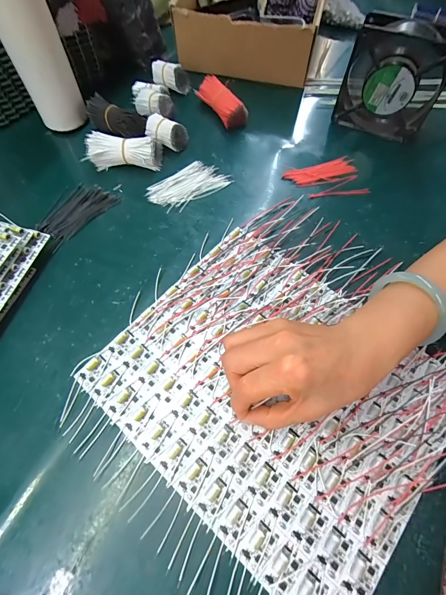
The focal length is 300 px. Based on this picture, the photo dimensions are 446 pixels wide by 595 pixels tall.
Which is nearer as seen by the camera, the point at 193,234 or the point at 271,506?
the point at 271,506

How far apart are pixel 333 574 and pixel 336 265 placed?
0.275 metres

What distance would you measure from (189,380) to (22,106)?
18.27 inches

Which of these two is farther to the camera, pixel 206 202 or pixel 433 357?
pixel 206 202

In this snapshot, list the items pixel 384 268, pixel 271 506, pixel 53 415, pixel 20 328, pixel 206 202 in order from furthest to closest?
pixel 206 202, pixel 384 268, pixel 20 328, pixel 53 415, pixel 271 506

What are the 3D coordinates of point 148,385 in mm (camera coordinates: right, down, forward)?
(-70, 83, 285)

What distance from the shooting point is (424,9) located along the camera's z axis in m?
0.561

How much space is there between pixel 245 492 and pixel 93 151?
16.29 inches

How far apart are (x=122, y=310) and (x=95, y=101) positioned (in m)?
0.299

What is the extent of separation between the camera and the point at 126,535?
0.767 feet

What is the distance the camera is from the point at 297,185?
0.401 m

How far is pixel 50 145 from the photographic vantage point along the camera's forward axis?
470mm

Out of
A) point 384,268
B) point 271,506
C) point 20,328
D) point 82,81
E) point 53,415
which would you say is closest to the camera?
point 271,506

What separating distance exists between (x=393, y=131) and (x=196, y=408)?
1.496ft

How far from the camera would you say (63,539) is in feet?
0.771

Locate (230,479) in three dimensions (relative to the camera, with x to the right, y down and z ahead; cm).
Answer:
(0.7, 15.2, 25.3)

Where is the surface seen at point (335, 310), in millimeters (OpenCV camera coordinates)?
(118, 13, 319)

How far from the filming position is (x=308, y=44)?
0.413 m

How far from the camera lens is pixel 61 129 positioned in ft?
1.404

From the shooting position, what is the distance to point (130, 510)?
0.788 feet

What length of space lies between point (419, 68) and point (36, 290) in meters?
0.506

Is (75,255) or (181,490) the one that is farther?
(75,255)

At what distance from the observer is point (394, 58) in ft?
1.191
